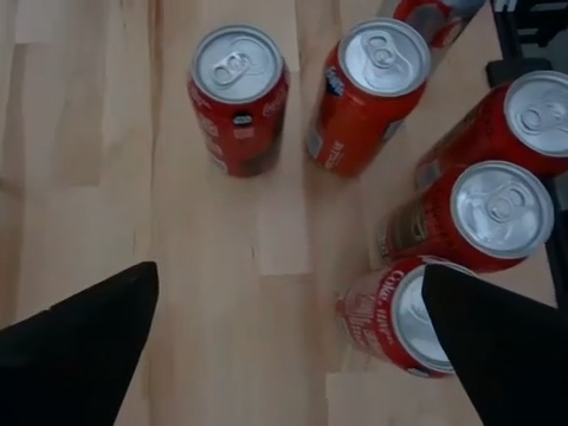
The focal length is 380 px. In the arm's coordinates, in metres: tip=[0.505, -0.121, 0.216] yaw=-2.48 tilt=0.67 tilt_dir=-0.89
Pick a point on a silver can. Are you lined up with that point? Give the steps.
Silver can: at (439, 18)
Spot straight below the gripper: (277, 323)
Offset right in the image: about 0.109 m
Offset up in the image: about 0.192 m
Image right, in the arm's axes = (cos(yaw), sin(yaw)) = (cos(-2.48), sin(-2.48)) = (-0.789, -0.614)
Image up, in the arm's axes = (-sin(yaw), cos(yaw)) = (0.614, -0.789)
Move = offset right * image right + offset up * image up = 0.109 * (-0.789, -0.614) + 0.192 * (0.614, -0.789) = (0.032, -0.218) m
New position = tip + move = (0.505, -0.121) + (0.032, -0.218) = (0.537, -0.339) m
Length of the move = sqrt(0.032^2 + (-0.218)^2) = 0.220 m
Lined up (within 0.02 m)? 0.220 >= 0.02, so no
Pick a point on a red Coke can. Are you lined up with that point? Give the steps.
Red Coke can: at (381, 312)
Spot straight below the gripper: (277, 323)
Offset right in the image: about 0.051 m
Offset up in the image: about -0.001 m
Image right, in the arm's axes = (cos(yaw), sin(yaw)) = (cos(-2.48), sin(-2.48)) = (-0.789, -0.614)
Image up, in the arm's axes = (-sin(yaw), cos(yaw)) = (0.614, -0.789)
Move = offset right * image right + offset up * image up = 0.051 * (-0.789, -0.614) + (-0.001) * (0.614, -0.789) = (-0.041, -0.031) m
New position = tip + move = (0.505, -0.121) + (-0.041, -0.031) = (0.464, -0.152) m
Length of the move = sqrt((-0.041)^2 + (-0.031)^2) = 0.051 m
Lined up (within 0.02 m)? 0.051 >= 0.02, so no
